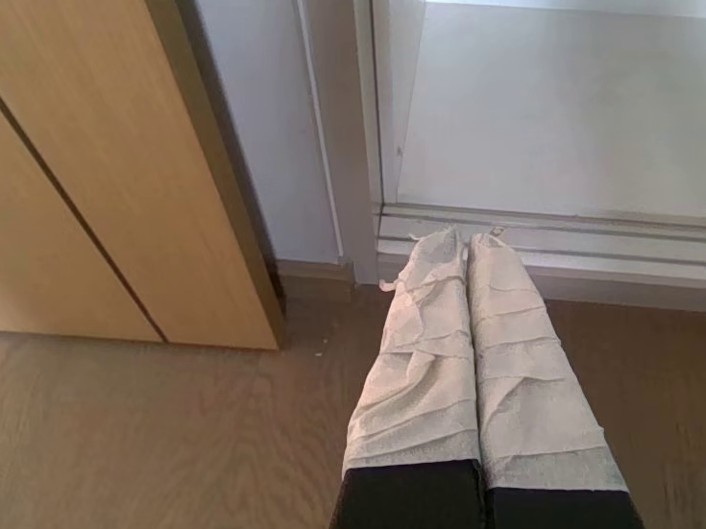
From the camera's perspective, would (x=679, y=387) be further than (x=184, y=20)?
Yes

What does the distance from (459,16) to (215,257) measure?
0.735 meters

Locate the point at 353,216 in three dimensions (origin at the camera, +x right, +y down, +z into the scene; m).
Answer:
(0.002, -0.059, 0.783)

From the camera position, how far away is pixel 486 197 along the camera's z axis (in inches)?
35.60

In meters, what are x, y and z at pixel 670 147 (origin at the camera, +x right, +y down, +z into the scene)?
(0.490, -0.180, 0.932)

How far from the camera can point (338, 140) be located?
2.221ft

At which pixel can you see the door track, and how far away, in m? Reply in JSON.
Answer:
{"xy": [647, 257], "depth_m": 0.824}

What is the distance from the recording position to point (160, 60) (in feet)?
1.529

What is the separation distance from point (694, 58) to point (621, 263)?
47.4cm

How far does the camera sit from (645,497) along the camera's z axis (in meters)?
0.712

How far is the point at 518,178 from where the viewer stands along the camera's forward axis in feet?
3.020

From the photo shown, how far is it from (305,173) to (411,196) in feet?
0.815

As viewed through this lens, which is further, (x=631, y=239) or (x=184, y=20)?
(x=631, y=239)

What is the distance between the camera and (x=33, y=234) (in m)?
0.681

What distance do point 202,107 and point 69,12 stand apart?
12.2cm

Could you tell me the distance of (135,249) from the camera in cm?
67.8

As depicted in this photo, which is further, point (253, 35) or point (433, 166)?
point (433, 166)

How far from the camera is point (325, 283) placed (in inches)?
34.97
